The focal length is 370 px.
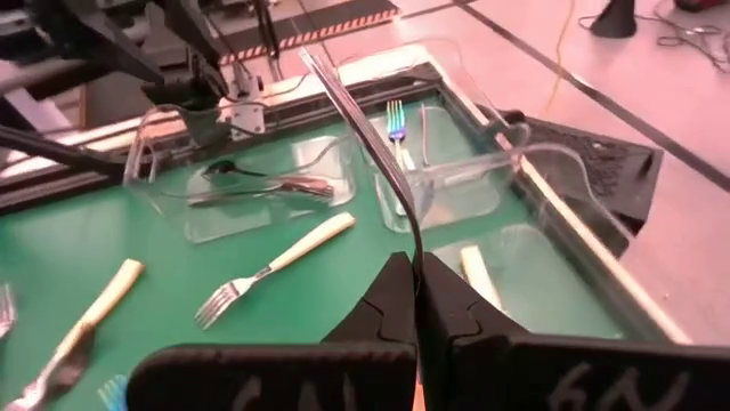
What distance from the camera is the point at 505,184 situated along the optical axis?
1.536 feet

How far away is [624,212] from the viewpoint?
741 mm

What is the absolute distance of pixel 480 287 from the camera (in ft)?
1.183

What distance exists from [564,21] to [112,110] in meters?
2.997

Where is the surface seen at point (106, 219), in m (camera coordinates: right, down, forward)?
(-0.365, 0.017, 0.507)

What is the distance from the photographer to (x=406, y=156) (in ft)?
1.686

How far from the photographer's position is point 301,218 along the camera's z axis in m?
0.470

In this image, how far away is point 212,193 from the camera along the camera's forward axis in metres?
0.511

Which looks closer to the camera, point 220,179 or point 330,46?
point 220,179

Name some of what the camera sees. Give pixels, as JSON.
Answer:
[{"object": "silver tines", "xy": [341, 97]}]

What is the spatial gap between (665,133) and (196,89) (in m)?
2.056

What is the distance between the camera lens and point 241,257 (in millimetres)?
440

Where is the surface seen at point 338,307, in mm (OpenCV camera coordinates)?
(-32, 104, 385)

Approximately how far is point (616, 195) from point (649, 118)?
1418 millimetres

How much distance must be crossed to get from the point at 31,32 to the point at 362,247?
0.331 m

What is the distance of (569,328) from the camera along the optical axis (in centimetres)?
34.5

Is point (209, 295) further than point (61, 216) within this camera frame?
No

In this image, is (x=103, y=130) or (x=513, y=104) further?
(x=513, y=104)
